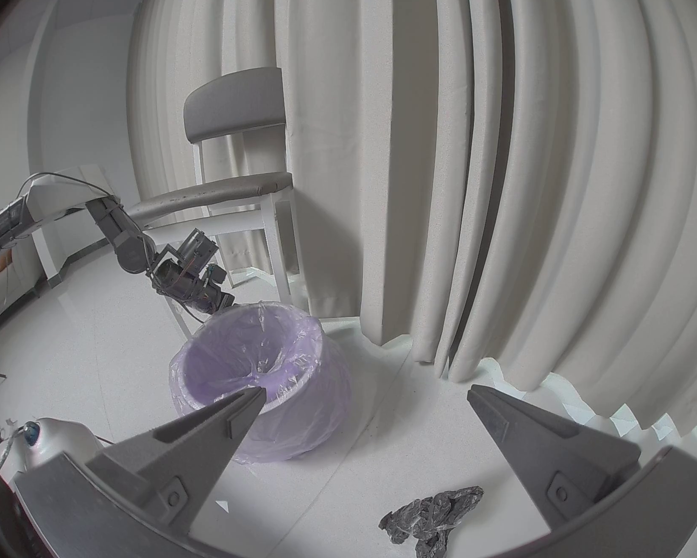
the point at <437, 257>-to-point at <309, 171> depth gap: 0.095 metres
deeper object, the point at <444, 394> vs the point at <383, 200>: The point at <444, 394>
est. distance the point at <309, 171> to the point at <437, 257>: 0.336 metres
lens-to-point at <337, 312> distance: 0.682 metres
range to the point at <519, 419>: 0.052 metres
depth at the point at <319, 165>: 0.460 metres
